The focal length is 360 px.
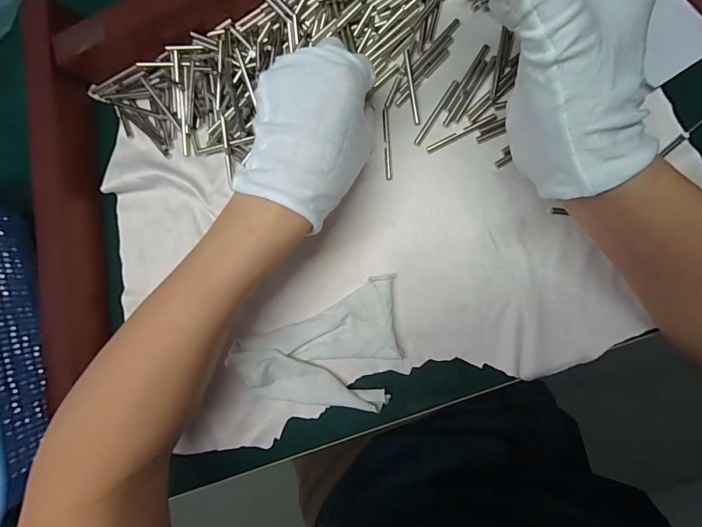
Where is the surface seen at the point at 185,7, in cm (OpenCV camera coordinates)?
(-12.7, -19.6, 26.9)

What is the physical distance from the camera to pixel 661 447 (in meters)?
0.345

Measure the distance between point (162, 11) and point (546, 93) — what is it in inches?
11.34

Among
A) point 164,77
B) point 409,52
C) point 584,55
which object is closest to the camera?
point 584,55

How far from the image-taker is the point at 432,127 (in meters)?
0.259

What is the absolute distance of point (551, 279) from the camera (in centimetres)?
24.2

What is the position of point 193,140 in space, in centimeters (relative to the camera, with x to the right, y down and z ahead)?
(-13.4, -10.5, 30.4)

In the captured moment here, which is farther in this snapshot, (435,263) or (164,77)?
(164,77)

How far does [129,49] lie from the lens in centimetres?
29.3

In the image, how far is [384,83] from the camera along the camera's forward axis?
0.266m

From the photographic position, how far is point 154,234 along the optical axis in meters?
0.315

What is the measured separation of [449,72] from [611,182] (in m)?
0.155

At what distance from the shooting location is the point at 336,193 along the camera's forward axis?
212mm

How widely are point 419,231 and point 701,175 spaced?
0.599 feet

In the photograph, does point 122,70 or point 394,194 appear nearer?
point 394,194

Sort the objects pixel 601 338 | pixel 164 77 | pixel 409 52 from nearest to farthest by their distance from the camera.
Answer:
1. pixel 601 338
2. pixel 409 52
3. pixel 164 77

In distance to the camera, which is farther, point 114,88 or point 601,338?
point 114,88

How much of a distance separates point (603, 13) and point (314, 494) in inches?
21.09

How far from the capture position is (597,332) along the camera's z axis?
0.236 meters

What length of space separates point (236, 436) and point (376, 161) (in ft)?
0.803

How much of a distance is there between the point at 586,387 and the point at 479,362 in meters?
0.243

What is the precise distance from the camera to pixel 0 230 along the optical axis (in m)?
0.318

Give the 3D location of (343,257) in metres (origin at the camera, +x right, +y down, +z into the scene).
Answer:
(-0.006, -0.005, 0.277)
